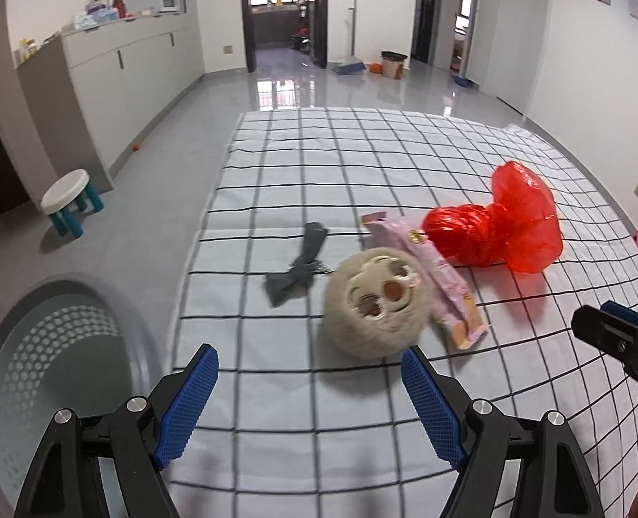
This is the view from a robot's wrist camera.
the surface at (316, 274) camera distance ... 0.214 m
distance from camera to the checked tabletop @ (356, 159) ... 0.329 m
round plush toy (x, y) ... (377, 303)
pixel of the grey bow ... (298, 269)
